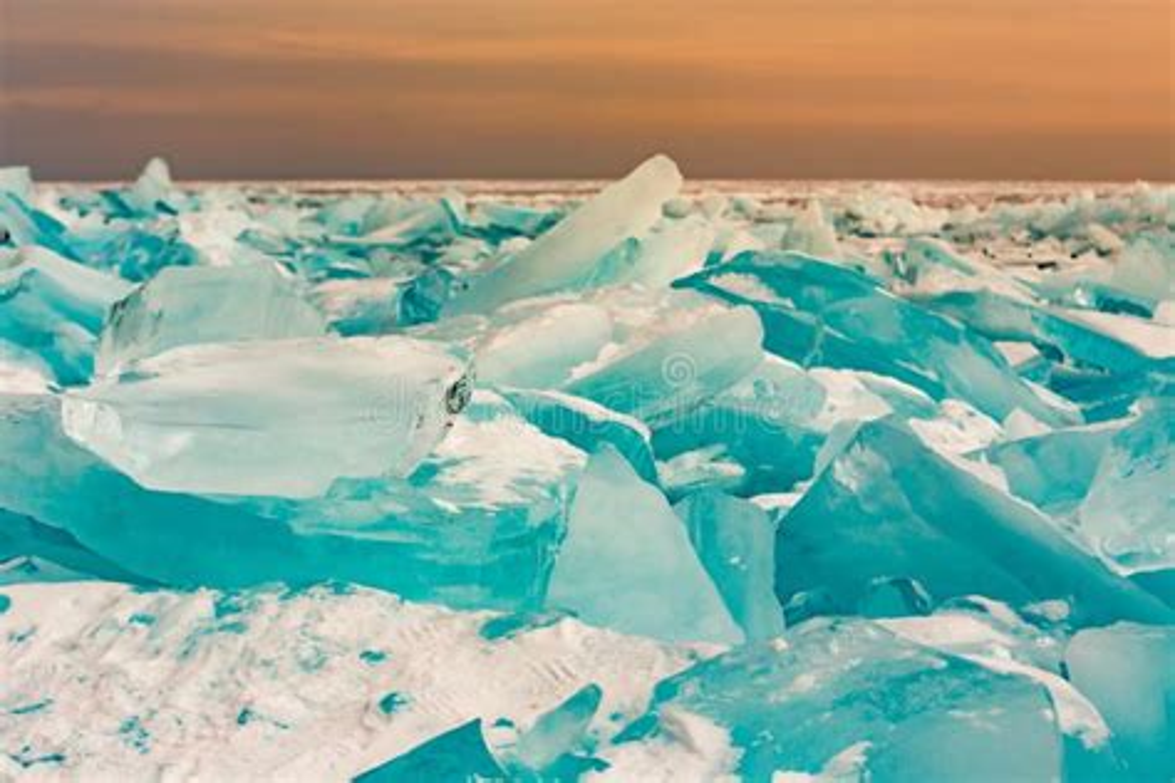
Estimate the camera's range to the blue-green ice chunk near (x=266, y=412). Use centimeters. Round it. 463 cm.
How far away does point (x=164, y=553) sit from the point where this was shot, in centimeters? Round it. 452 cm.
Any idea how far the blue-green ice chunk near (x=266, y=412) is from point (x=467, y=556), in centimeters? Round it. 54 cm.
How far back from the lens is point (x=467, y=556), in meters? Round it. 4.52 m.
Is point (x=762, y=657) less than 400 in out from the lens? Yes.
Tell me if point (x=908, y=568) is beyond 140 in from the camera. Yes.
